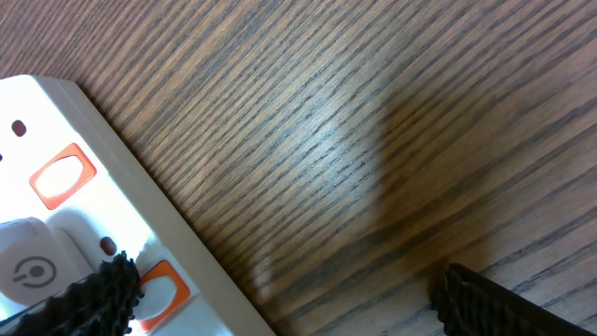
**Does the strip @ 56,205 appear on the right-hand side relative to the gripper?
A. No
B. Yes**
A

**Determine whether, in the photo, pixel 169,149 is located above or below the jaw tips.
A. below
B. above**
B

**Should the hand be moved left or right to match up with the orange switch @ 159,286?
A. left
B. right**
A

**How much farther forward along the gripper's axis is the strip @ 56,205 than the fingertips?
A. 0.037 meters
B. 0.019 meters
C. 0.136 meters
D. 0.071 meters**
B

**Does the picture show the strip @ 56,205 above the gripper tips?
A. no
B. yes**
B

